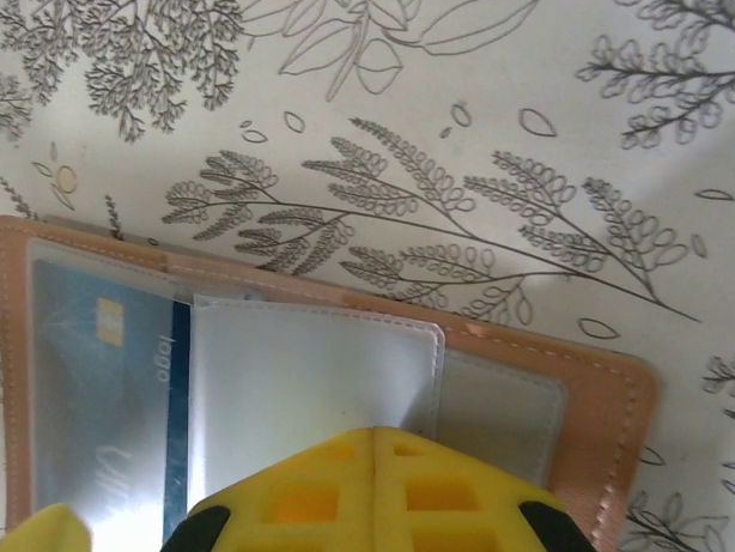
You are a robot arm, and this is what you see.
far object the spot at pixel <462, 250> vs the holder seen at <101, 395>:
The holder seen at <101, 395>.
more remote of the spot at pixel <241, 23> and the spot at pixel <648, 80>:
The spot at pixel <241, 23>.
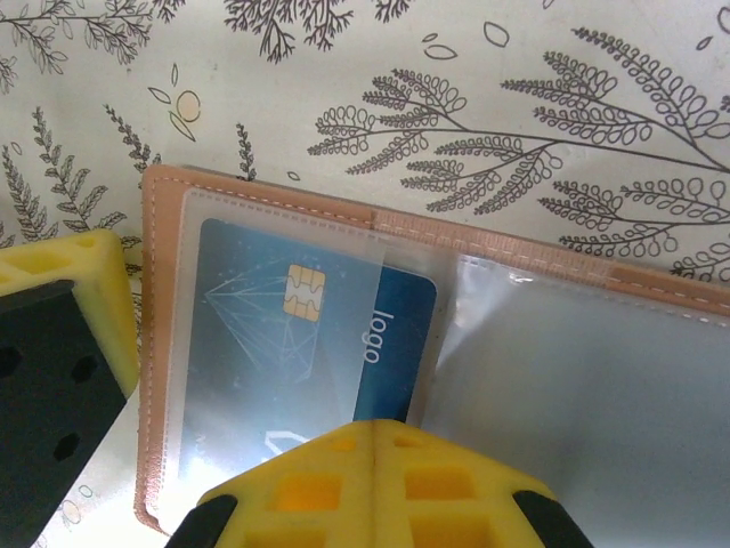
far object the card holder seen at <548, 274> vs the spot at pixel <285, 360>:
The spot at pixel <285, 360>.
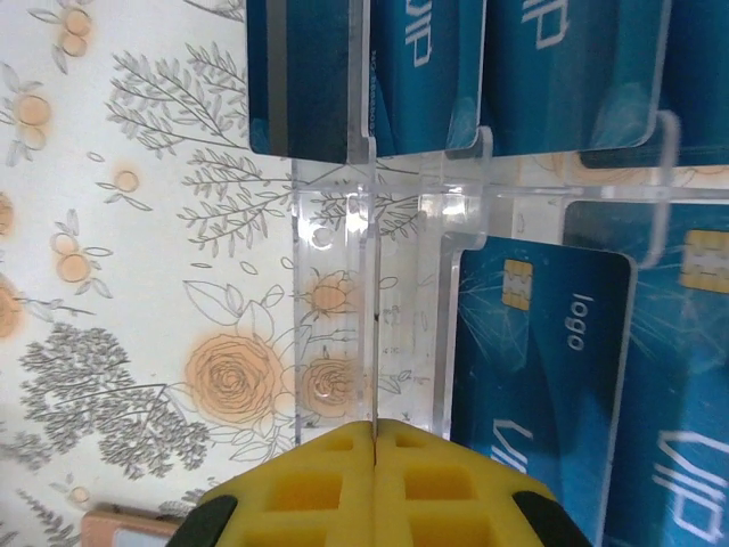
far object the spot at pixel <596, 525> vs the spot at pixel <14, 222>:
The spot at pixel <14, 222>.
